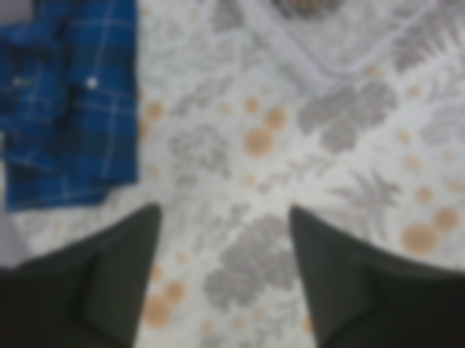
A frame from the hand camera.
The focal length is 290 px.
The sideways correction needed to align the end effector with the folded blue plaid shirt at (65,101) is 224 mm left.
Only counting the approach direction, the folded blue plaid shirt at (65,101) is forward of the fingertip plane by 247 mm.
